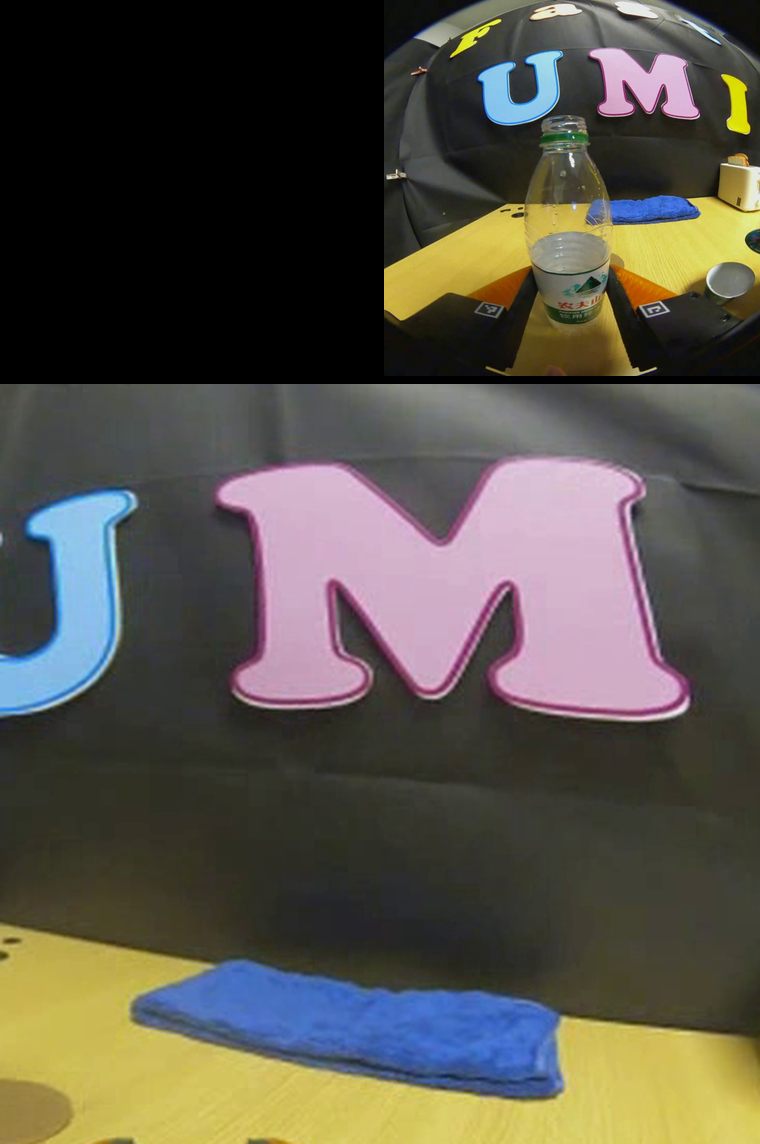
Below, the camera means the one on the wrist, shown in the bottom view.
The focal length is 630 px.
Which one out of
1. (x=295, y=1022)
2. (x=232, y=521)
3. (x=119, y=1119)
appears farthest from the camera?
(x=232, y=521)

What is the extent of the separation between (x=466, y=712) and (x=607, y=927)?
0.799ft

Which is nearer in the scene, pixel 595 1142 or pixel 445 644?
pixel 595 1142

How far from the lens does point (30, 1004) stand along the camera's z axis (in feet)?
1.499

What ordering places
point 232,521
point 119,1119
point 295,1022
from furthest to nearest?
point 232,521 > point 295,1022 > point 119,1119

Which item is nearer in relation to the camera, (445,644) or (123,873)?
(445,644)

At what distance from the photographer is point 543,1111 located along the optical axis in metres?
0.355

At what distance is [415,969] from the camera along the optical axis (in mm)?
579

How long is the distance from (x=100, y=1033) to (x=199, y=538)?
0.528 metres

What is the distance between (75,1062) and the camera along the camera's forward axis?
357mm

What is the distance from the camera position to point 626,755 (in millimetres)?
504

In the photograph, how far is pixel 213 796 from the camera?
60.2 cm

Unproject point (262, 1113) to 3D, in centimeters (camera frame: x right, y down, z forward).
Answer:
(-6.3, 24.0, 32.4)

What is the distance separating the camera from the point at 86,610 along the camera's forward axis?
23.46 inches

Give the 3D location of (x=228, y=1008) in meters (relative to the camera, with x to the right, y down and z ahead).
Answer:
(-0.120, 0.226, 0.467)

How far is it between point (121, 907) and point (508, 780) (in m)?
0.453

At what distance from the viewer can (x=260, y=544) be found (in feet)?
1.800

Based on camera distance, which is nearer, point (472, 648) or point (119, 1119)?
point (119, 1119)

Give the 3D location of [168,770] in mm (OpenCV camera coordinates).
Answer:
(-209, 4, 608)

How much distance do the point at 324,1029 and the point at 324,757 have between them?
10.57 inches

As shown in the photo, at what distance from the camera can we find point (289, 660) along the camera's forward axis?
1.852ft

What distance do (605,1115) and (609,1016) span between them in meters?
0.196

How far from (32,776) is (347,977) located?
43.8cm
